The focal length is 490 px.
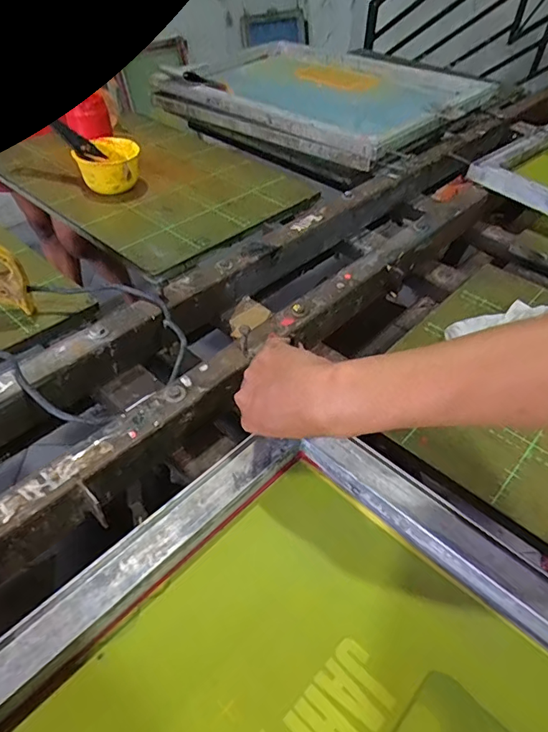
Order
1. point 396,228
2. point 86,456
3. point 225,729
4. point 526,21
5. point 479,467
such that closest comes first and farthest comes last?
point 225,729
point 86,456
point 479,467
point 396,228
point 526,21

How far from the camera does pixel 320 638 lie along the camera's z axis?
38.3cm

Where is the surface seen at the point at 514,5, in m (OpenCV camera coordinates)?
(0.886, -1.330, 1.814)

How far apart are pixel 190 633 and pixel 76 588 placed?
0.095 metres

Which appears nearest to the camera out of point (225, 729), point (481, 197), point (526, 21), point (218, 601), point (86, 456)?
point (225, 729)

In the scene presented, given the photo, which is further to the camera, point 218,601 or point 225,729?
point 218,601

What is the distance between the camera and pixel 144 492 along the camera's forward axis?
1.175 metres

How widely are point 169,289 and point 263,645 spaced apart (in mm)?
412

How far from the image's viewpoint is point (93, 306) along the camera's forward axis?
0.663 metres

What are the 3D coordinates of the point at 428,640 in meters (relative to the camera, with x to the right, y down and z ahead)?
(0.121, 0.215, 0.385)

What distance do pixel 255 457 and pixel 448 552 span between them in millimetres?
188

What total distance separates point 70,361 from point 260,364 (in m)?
0.244

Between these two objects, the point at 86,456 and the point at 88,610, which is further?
the point at 86,456

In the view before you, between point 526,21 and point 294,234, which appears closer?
point 294,234

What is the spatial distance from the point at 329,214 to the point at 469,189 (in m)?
0.281

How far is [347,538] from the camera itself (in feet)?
1.471

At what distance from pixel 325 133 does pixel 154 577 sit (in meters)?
0.817

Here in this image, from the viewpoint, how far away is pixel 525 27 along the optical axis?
6.123 feet

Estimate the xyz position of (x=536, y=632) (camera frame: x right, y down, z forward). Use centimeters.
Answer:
(20.6, 20.9, 38.6)

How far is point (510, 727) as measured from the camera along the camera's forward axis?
0.347 meters

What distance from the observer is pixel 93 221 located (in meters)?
0.817

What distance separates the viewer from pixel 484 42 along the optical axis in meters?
2.126

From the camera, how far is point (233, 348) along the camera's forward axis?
560 millimetres
